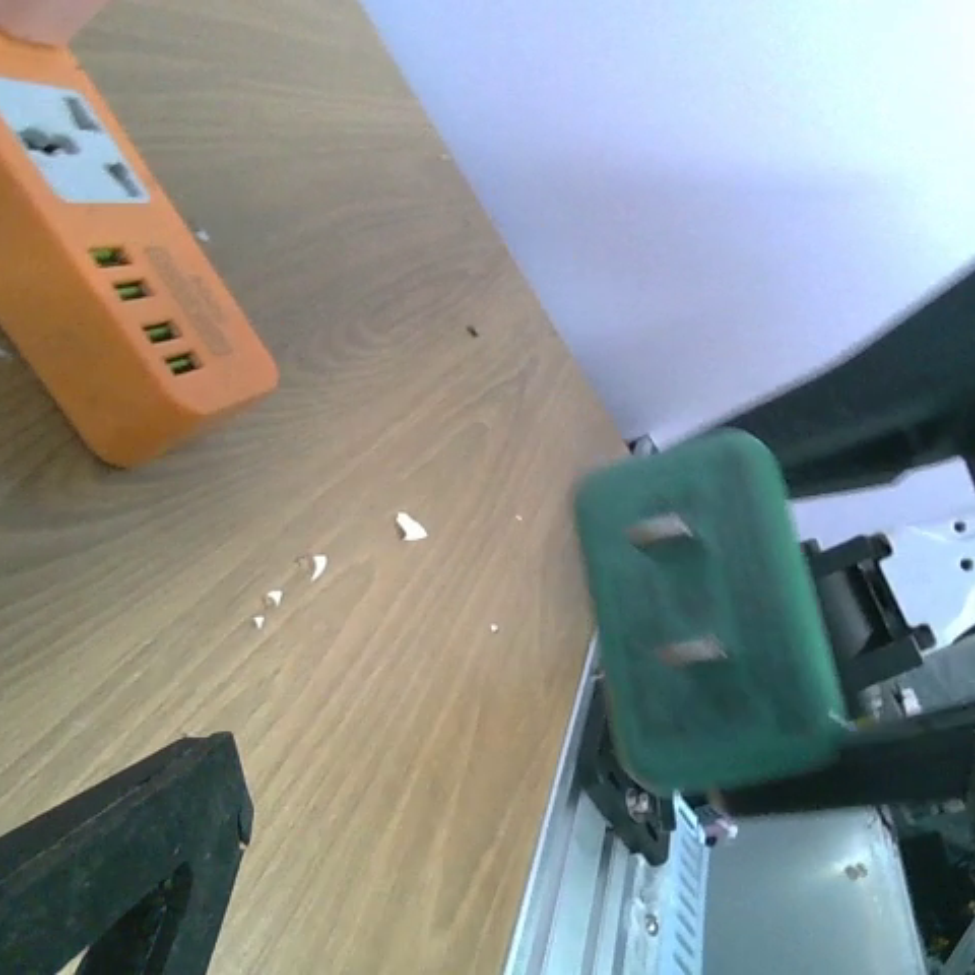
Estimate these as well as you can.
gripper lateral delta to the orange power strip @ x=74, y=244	13.0 centimetres to the left
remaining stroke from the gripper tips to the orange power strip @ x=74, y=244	12.9 centimetres
